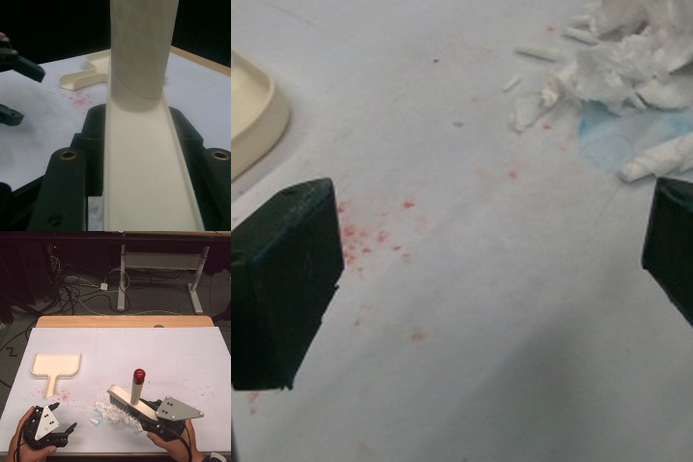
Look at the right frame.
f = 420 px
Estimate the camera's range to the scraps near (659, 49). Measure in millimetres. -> 189 mm
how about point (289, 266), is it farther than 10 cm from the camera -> no
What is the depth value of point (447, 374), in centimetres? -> 13.4 cm
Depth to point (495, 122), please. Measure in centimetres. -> 19.2 cm
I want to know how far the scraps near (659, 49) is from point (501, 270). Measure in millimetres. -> 131 mm
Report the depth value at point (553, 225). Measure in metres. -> 0.154 m
